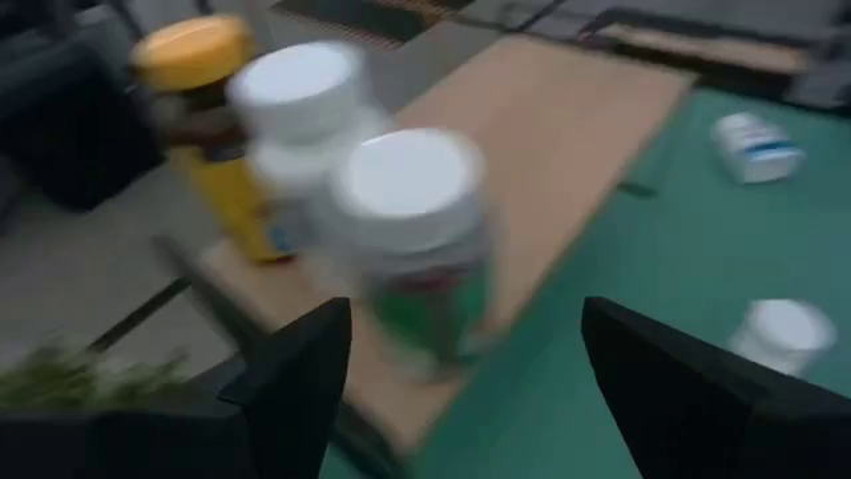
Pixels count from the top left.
(1) Which direction, right or left, is a sideways-moving arm going if it passes over the white cap @ (406,181) before the bottle @ (190,55)? Return JSON.
Solution: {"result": "left"}
(2) Would the test x > width / 2 evaluate to true for the bottle @ (190,55)? Return JSON.
Solution: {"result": "no"}
